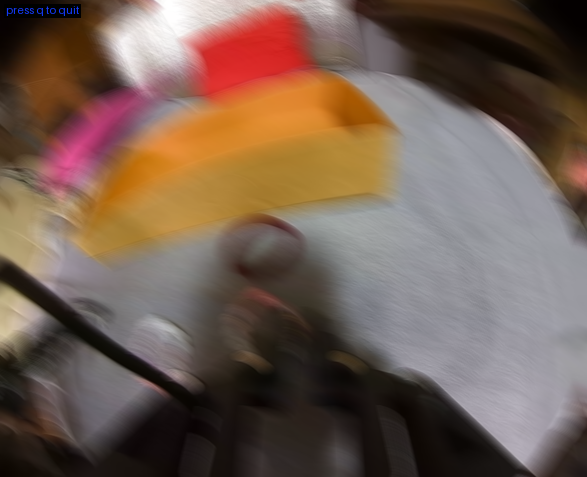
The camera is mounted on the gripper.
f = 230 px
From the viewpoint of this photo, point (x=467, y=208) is 14.7 cm away.
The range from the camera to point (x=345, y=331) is 12.3 cm.
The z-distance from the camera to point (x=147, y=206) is 15.5 cm.
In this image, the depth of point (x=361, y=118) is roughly 18.1 cm.
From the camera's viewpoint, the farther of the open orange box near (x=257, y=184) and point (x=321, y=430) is the open orange box near (x=257, y=184).
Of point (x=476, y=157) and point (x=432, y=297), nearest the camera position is point (x=432, y=297).
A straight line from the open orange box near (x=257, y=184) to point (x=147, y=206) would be 9.8 cm long.
